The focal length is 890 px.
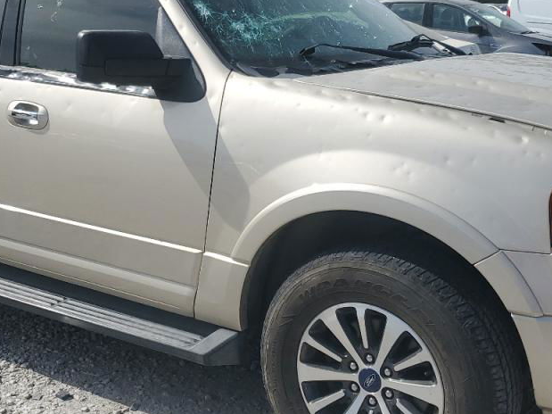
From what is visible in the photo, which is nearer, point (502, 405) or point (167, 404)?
point (502, 405)

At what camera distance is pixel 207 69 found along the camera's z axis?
10.7 ft

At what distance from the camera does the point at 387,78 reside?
324 centimetres

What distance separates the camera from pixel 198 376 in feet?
13.4

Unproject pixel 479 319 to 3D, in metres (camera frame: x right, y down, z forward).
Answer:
(0.61, 0.34, 2.73)

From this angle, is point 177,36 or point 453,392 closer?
point 453,392

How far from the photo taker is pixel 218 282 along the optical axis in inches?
128

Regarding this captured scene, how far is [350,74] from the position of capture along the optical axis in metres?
3.33

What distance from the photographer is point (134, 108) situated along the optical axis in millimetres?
3378

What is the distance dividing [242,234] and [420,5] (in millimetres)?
12966

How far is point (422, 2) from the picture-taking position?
50.4 ft

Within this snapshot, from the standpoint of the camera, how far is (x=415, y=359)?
2.86 m

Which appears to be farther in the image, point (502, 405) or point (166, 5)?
point (166, 5)

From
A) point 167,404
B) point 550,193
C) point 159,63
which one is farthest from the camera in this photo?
point 167,404

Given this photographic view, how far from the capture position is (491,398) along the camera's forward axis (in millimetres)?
2748

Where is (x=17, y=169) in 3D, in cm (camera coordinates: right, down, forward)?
(-109, -16, 372)

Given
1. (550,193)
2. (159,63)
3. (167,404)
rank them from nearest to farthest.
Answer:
(550,193) → (159,63) → (167,404)

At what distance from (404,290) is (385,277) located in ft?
0.24

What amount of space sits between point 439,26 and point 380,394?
1280 cm

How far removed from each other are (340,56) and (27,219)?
148 cm

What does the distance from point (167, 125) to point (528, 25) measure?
17.6 metres

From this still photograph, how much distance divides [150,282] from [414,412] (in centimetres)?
112

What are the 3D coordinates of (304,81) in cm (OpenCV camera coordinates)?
(10, -45, 318)
